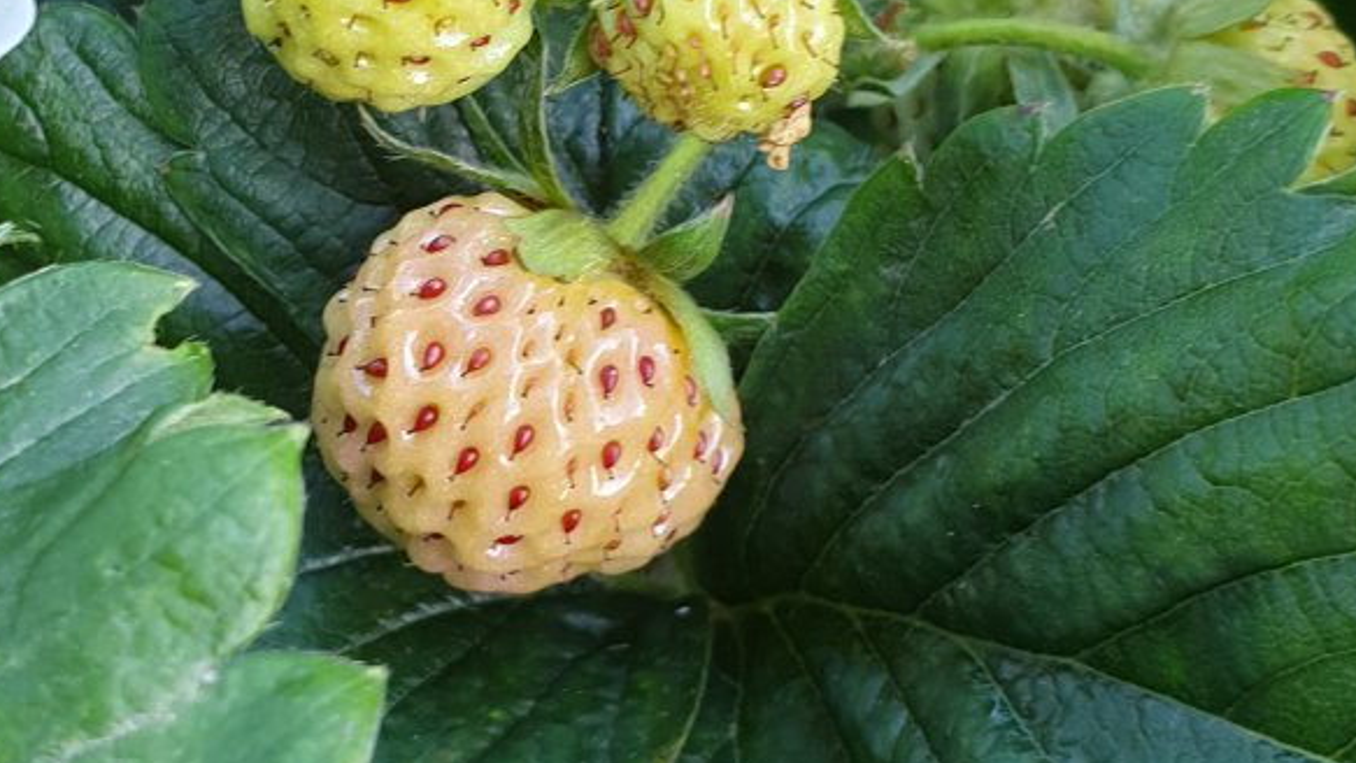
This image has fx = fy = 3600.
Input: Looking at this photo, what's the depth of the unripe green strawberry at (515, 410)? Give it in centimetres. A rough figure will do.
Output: Looks like 20cm.
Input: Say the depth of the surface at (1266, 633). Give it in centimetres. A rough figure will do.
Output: It's roughly 20cm from the lens.
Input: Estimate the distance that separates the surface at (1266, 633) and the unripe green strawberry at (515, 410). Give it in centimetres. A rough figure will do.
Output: Roughly 4cm.
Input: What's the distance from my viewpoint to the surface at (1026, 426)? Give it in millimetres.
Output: Roughly 213mm from the viewpoint.
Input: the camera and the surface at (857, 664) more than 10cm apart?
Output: Yes.
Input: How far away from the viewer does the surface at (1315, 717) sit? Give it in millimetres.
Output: The surface at (1315, 717) sits about 200mm away.
